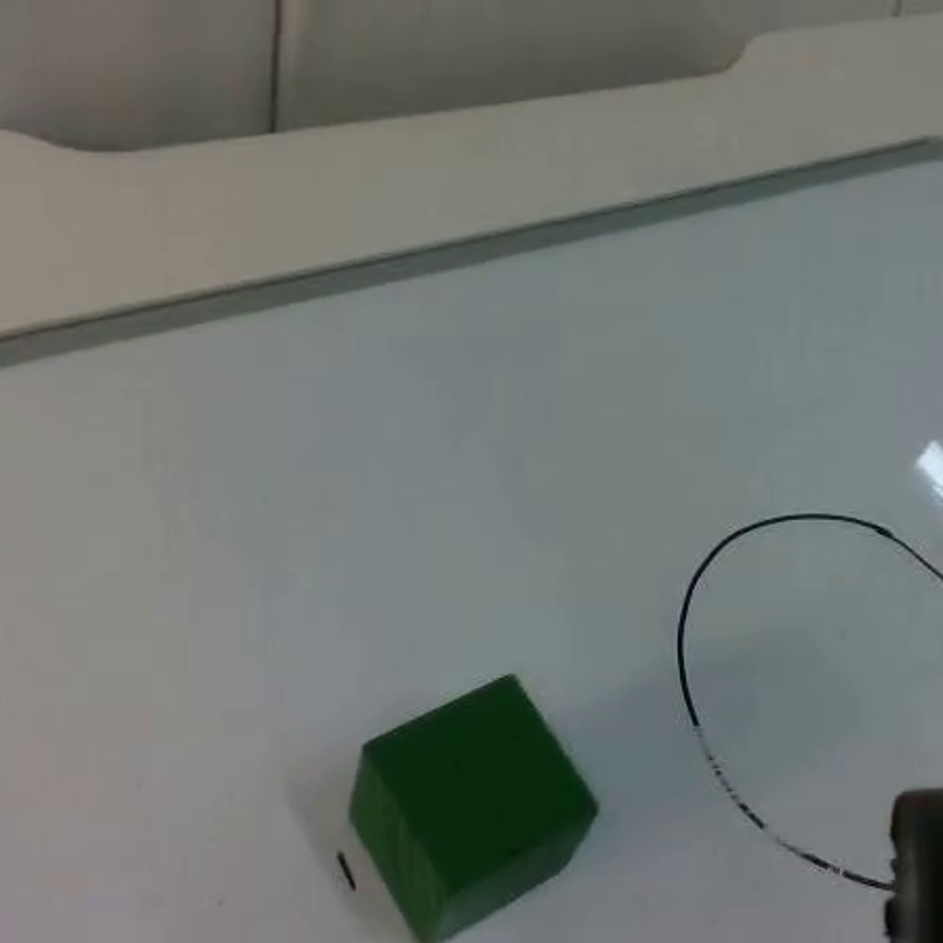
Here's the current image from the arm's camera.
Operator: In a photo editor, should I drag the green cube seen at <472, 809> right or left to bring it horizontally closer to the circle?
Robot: Right.
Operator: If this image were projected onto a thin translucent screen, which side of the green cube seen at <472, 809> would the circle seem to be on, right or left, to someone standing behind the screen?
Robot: Left.
